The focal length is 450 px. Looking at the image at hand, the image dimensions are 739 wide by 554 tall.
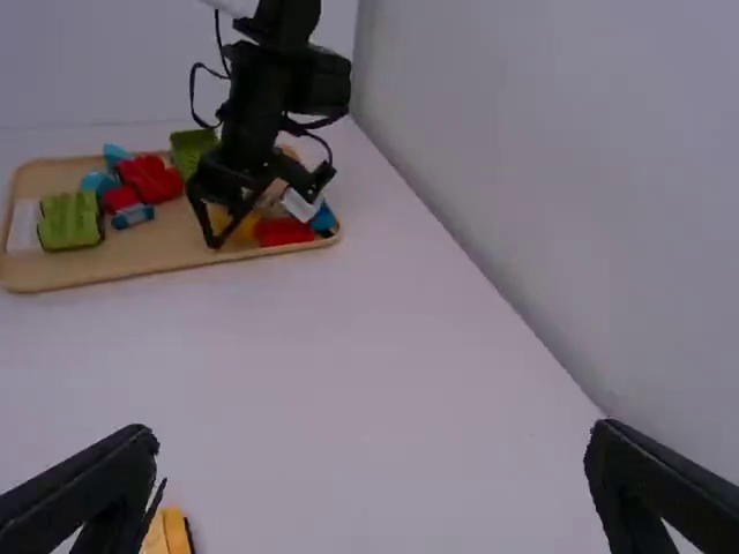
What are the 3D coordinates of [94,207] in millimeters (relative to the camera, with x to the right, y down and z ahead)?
(-327, -89, 530)

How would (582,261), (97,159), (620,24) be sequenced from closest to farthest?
1. (620,24)
2. (582,261)
3. (97,159)

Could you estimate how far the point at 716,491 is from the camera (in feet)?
0.207

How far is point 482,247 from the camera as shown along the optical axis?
24.38 inches

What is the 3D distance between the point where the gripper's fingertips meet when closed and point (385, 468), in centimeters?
30.3

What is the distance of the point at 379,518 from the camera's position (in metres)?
0.343

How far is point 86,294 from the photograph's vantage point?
46.5cm

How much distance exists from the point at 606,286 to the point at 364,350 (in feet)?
0.826

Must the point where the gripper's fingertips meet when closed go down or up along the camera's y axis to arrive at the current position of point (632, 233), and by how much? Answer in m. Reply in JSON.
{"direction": "up", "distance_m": 0.080}

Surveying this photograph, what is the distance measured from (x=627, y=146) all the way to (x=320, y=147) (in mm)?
508

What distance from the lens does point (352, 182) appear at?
71.1cm

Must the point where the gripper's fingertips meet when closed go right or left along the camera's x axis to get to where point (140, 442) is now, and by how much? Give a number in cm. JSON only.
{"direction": "left", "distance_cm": 4.7}

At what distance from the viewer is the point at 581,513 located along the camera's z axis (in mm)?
369

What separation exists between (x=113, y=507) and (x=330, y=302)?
0.425 metres

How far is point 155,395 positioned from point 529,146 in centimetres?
46.4

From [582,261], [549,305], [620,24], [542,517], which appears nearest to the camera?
[542,517]

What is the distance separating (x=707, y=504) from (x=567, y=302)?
1.539ft

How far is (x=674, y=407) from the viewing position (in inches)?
15.97

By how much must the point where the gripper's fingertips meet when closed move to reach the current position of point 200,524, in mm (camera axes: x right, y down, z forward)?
(-123, 140, 228)

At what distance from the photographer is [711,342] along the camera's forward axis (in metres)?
0.369

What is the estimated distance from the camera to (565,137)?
1.535 feet

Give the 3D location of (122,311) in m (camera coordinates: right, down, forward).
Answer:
(-0.251, 0.029, 0.456)

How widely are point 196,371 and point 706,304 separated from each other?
17.46 inches

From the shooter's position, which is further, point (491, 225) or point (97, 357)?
point (491, 225)

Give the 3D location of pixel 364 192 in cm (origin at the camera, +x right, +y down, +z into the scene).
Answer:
(-1.0, -13.8, 69.5)

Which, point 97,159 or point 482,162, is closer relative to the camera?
point 482,162

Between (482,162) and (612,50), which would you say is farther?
(482,162)
